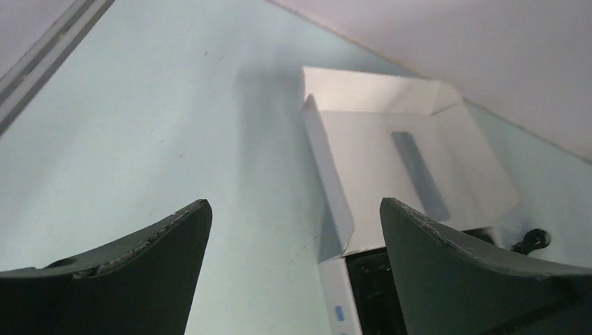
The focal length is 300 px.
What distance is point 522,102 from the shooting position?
0.658 meters

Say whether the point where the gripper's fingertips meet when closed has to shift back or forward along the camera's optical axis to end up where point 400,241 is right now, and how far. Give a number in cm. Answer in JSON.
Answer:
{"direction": "back", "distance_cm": 2.9}

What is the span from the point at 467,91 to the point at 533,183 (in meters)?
0.237

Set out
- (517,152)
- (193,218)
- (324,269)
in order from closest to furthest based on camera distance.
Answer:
(193,218)
(324,269)
(517,152)

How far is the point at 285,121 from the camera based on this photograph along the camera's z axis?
453 millimetres

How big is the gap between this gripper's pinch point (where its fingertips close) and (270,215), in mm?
242

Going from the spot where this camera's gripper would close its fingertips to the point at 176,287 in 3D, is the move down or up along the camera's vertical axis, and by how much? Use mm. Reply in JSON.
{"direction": "down", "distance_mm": 24}

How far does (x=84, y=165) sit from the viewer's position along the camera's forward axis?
328 millimetres

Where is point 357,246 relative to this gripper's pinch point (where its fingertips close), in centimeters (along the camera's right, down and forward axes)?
(7.0, 7.1, 19.7)

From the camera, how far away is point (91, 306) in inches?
2.48

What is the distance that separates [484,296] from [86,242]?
0.350 meters

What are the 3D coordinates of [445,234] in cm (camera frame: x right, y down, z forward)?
(4.6, 2.1, 9.4)

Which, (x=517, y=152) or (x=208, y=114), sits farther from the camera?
(x=517, y=152)

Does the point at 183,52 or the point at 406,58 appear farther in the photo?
the point at 406,58

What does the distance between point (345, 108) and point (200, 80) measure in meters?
0.215

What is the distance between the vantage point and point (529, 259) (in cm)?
7.1

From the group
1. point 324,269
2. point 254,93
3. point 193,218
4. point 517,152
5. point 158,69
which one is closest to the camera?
point 193,218

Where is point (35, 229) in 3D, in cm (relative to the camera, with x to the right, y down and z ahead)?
(-25.6, 6.0, 29.0)

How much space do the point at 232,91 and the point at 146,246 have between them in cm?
38.0

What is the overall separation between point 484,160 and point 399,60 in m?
0.282

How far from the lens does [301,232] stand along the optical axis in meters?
0.392

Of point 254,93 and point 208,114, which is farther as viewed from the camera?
point 254,93

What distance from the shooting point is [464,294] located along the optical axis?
2.93 inches

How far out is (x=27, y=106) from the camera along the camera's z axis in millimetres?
330

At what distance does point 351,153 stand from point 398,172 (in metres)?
0.077

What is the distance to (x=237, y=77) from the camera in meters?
0.452

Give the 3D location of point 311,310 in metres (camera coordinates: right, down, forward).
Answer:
(0.016, 0.171, 0.357)
